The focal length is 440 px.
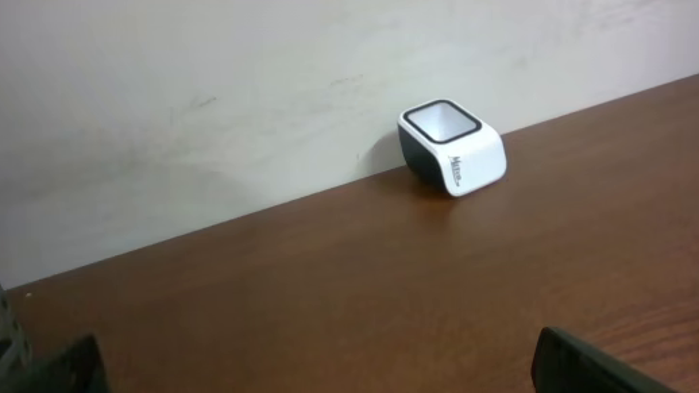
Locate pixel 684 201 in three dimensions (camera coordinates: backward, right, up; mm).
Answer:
(-440, 322, -5)

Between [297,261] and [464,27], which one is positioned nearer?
[297,261]

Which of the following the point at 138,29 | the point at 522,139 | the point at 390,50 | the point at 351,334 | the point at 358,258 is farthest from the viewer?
the point at 522,139

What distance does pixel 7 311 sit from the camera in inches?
13.77

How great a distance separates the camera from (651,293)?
34.7 cm

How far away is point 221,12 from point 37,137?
0.286 m

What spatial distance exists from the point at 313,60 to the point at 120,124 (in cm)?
26.7

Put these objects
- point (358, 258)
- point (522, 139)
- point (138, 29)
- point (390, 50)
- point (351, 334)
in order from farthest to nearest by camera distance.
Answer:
point (522, 139), point (390, 50), point (138, 29), point (358, 258), point (351, 334)

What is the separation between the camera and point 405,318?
0.380m

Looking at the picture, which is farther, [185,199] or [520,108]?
[520,108]

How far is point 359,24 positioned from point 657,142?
39.9 centimetres

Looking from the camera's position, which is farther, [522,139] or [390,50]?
[522,139]

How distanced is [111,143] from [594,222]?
22.59 inches

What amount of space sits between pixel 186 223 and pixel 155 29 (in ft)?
0.869

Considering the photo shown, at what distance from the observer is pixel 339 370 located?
0.343m

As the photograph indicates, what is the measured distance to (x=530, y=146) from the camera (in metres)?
0.629

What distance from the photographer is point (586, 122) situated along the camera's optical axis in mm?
661

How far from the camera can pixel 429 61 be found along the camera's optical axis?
0.617m

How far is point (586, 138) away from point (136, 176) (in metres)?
0.613

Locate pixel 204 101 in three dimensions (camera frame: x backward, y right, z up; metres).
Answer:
(-0.567, -0.192, 0.125)

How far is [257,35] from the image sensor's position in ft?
1.813

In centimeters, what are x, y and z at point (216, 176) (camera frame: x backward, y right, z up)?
(-60.7, -18.8, 2.9)

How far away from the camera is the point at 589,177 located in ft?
1.707
